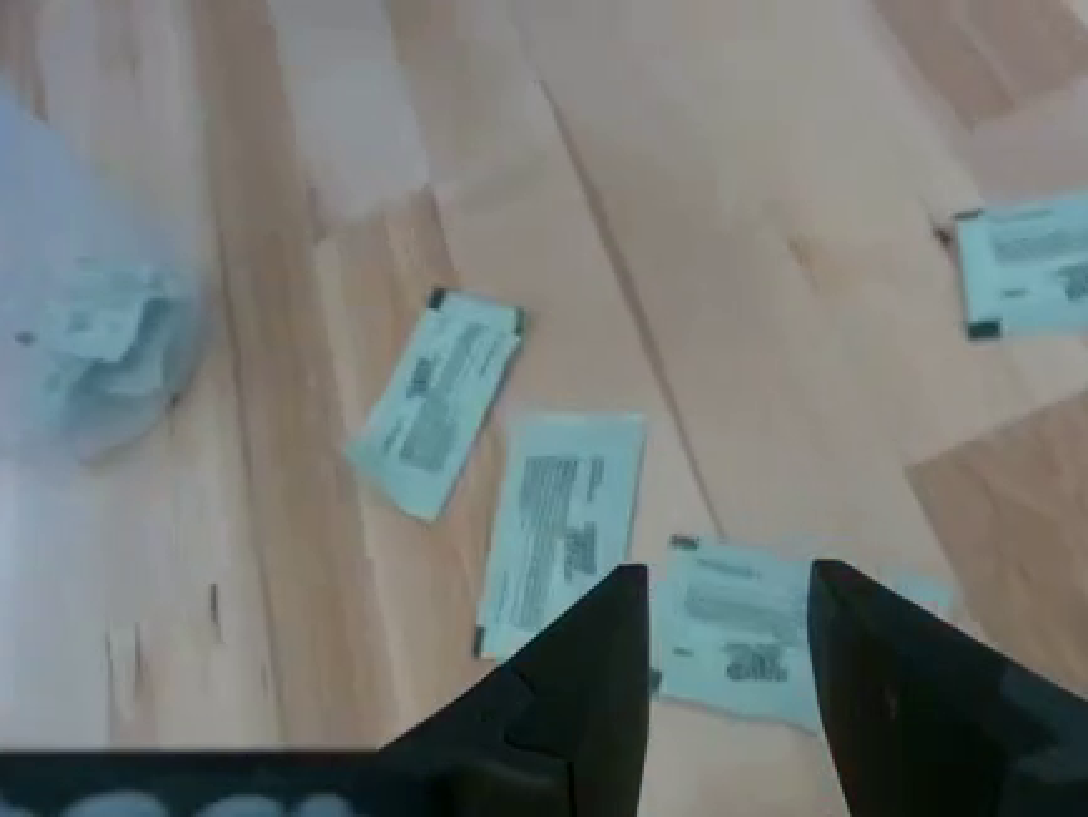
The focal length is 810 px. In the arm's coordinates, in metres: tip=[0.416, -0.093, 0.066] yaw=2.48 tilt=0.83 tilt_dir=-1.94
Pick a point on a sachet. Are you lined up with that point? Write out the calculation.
Sachet: at (738, 625)
Spot straight below the gripper: (810, 684)
Error right in the picture ~ -0.014 m
Error up in the picture ~ 0.013 m
Picture right, in the arm's axes = (cos(yaw), sin(yaw)) = (cos(2.48), sin(2.48)) = (-0.789, 0.614)
Picture up, in the arm's axes = (-sin(yaw), cos(yaw)) = (-0.614, -0.789)
Move = error right * picture right + error up * picture up = -0.014 * (-0.789, 0.614) + 0.013 * (-0.614, -0.789) = (0.003, -0.019) m
New position = tip + move = (0.416, -0.093) + (0.003, -0.019) = (0.419, -0.112) m
Length of the move = sqrt(0.003**2 + (-0.019)**2) = 0.019 m
Lined up (within 0.02 m)? 0.019 < 0.02, so yes
